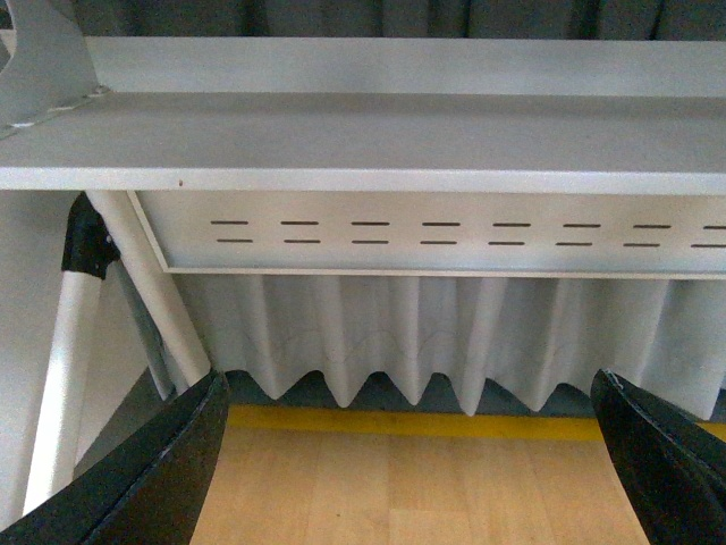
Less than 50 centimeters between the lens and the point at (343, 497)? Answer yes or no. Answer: No.
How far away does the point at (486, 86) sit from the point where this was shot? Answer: 49.5 centimeters.
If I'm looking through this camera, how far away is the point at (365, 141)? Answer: 40.3 centimeters.
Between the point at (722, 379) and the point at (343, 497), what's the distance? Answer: 59.1 centimeters.
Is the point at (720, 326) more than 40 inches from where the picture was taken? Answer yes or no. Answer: No.
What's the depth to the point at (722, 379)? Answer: 65.6 centimeters.
